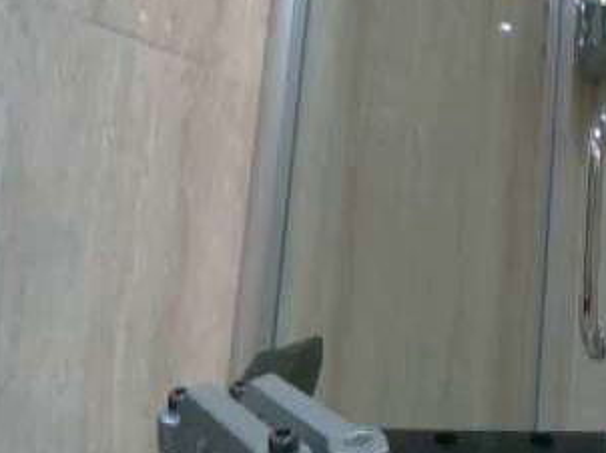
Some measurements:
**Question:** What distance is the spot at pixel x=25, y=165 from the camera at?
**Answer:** Looks like 665 mm.

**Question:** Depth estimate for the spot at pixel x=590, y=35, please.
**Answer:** I'd estimate 530 mm.

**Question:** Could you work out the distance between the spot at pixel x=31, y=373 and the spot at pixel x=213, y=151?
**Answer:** Around 241 mm, point to point.

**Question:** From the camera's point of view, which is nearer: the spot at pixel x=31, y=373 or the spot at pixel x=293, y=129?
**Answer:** The spot at pixel x=31, y=373 is in front.

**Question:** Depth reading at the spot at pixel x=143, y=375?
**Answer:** Around 740 mm.

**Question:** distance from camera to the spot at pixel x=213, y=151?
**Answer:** It's about 780 mm away.

